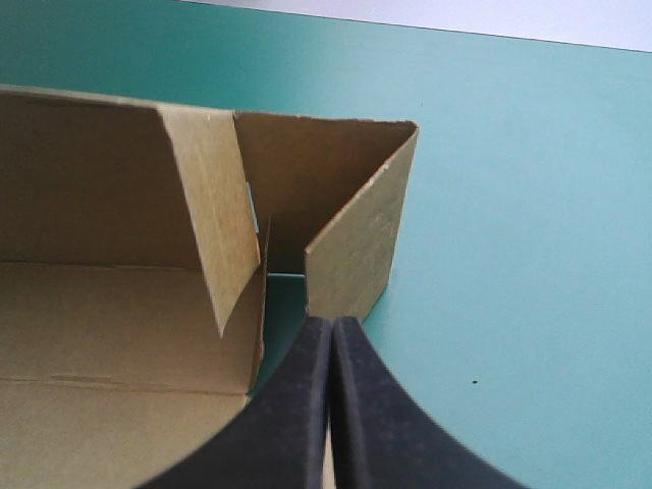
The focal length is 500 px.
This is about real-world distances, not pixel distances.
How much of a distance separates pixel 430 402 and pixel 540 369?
91mm

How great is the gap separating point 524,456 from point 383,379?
31.9 cm

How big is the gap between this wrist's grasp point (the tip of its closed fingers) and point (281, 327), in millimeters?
286

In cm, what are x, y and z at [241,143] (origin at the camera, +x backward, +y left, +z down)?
(-31.5, 5.2, -4.9)

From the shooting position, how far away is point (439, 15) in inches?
25.71

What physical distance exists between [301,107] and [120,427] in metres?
0.356

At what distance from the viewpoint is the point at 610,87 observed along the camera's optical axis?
22.86 inches

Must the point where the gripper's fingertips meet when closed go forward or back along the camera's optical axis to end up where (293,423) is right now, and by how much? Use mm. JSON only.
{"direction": "back", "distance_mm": 47}

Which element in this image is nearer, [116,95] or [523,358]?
[523,358]

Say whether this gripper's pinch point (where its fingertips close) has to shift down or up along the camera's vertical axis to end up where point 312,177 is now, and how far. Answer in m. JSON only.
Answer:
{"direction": "up", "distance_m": 0.061}

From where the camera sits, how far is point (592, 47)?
62.2 centimetres

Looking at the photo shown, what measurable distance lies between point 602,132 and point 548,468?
35.4 centimetres

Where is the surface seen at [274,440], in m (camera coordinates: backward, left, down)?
(-0.070, 0.007, 0.030)

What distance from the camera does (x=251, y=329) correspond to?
0.380 metres

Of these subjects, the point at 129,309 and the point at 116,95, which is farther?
the point at 116,95

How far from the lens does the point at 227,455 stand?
6.6 centimetres

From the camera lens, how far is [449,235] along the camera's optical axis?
45.5cm

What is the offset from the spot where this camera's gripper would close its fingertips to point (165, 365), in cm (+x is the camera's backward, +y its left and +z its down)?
(-23.9, 11.5, 7.1)

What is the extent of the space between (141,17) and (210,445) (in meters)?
0.670

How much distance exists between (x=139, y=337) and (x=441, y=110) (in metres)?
0.381

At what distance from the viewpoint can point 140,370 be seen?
14.12 inches

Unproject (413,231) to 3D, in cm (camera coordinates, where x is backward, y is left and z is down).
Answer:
(-45.8, -8.0, 1.0)

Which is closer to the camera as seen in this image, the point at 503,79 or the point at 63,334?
the point at 63,334

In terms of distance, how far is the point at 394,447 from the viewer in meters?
0.069

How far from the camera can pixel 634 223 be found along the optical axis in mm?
470
